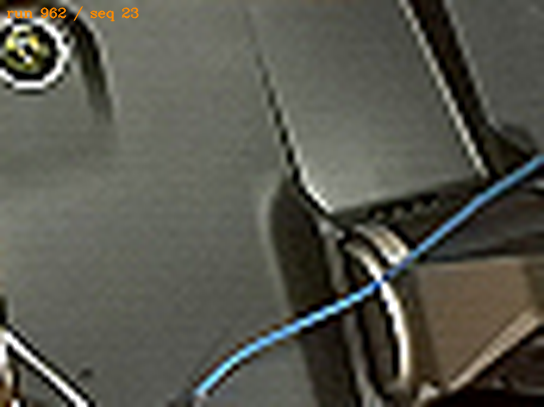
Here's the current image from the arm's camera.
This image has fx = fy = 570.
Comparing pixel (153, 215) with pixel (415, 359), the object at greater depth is pixel (153, 215).
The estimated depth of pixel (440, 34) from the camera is 527 millimetres.
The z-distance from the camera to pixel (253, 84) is 446 millimetres.
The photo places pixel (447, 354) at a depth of 333 millimetres.
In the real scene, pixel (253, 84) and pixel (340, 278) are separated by 171 millimetres, point to point.
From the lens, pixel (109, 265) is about 401 millimetres away.
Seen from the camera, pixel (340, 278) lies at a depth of 374 millimetres.
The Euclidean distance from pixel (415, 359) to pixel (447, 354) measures 23 millimetres.
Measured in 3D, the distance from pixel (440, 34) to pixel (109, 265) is 363 millimetres.
